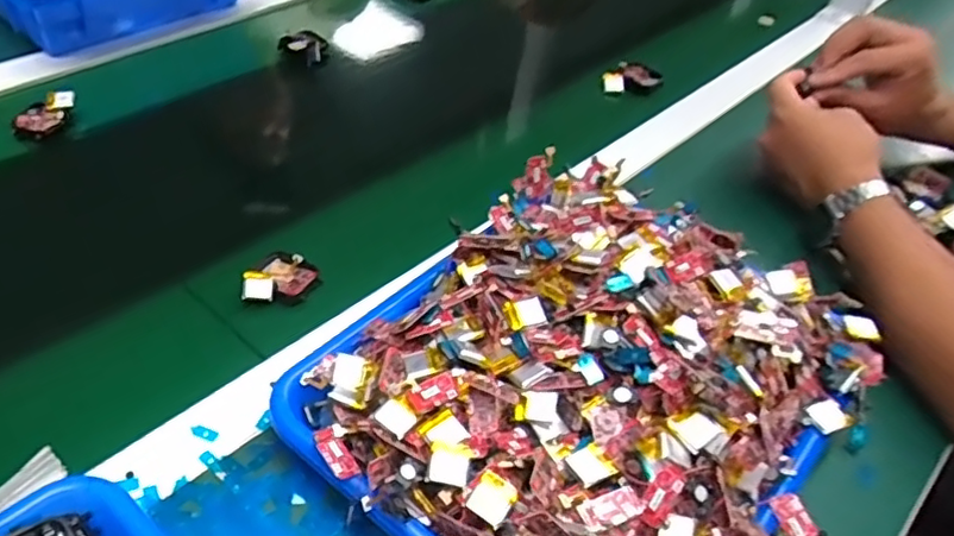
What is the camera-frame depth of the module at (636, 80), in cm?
72.6
